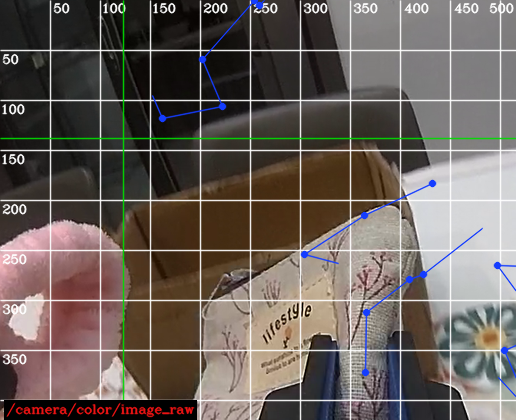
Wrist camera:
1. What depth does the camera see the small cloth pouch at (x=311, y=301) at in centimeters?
14 centimetres
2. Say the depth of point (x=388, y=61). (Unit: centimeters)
132 centimetres
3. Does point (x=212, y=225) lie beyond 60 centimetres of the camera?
no
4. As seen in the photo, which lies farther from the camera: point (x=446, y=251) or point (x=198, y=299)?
point (x=446, y=251)
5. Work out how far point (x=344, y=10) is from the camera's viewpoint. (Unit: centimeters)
128 centimetres
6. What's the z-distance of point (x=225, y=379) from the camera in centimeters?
16 centimetres
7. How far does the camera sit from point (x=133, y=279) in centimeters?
40 centimetres
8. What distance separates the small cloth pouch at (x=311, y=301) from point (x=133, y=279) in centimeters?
29 centimetres
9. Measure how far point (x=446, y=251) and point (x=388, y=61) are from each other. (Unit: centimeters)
100 centimetres
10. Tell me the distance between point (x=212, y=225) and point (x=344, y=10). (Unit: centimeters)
106 centimetres
